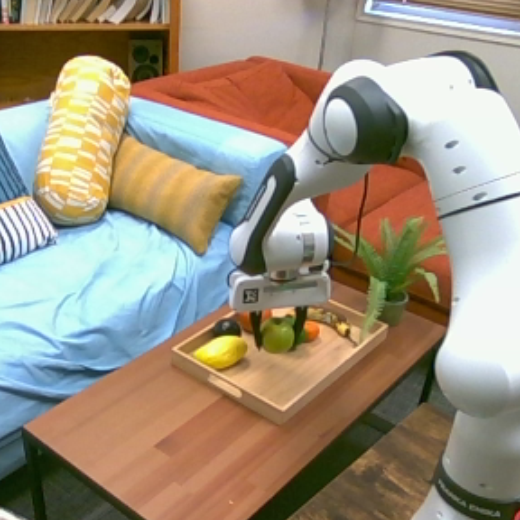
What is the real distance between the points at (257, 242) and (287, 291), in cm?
23.9
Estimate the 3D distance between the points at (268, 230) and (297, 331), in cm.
35.6
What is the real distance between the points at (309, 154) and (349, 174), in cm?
6.4
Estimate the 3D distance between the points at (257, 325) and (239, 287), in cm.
10.1
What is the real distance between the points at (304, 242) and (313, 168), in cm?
18.4
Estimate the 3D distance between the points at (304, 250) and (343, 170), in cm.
20.4
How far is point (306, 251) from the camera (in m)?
1.21
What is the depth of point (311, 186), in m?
1.06
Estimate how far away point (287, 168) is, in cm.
106.5
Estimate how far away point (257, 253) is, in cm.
118.5
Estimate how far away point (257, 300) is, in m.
1.39
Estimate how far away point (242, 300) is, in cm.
138.2
